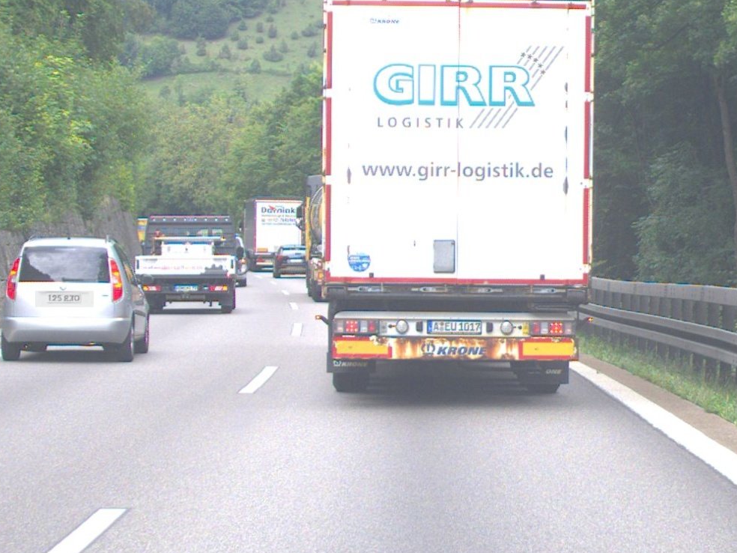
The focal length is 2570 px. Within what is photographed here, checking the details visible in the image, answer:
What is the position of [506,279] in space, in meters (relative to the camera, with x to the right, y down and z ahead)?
(1.26, 0.03, 23.43)

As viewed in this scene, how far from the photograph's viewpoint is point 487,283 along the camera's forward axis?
926 inches

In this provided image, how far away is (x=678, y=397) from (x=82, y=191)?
119 ft

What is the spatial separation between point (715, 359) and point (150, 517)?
17202 millimetres

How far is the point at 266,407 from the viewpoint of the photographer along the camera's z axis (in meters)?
23.7

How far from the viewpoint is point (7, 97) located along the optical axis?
46773mm

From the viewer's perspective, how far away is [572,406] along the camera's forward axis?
2421 cm

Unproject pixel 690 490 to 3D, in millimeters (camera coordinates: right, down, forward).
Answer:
(2038, 1343, 16133)

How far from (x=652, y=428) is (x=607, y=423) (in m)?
0.82

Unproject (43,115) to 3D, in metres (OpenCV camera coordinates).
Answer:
(-6.65, -3.28, 53.07)

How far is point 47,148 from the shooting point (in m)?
51.9

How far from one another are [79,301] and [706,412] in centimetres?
1070

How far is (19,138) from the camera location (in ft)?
152

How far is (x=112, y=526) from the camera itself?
1378cm

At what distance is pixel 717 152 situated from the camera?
66180mm

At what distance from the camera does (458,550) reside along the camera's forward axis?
41.8 ft
